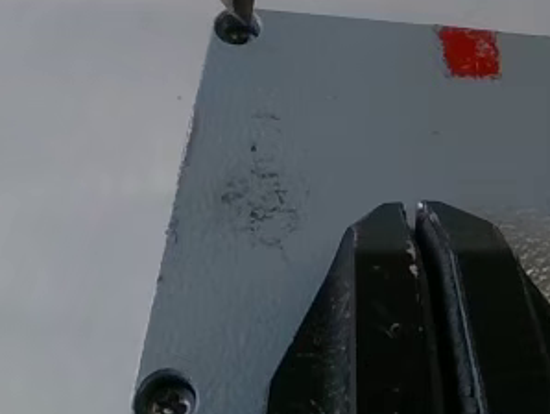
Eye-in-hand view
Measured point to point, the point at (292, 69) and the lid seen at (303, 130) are 1.2 centimetres apart.
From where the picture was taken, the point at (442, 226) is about 9.3 centimetres away.
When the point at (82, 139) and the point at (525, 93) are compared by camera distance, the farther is the point at (82, 139).
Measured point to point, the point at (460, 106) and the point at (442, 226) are 2.9 centimetres apart.
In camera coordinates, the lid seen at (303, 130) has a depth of 11.2 centimetres.
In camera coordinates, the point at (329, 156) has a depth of 11.0 centimetres.
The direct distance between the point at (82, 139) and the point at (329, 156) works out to 8.8 centimetres.
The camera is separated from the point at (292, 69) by 11.7 centimetres.
